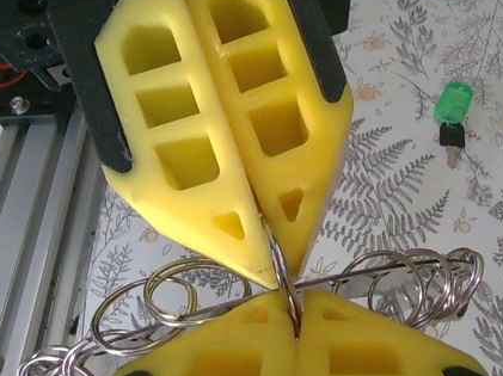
To be centred horizontally in the shot, must the green key near (455, 98) move to the right or to the left?
(1) left (2) right
(1) left
Would the green key near (455, 98) be too wide to fit between fingers spread 0.0095 meters apart?
(1) No (2) Yes
(2) Yes
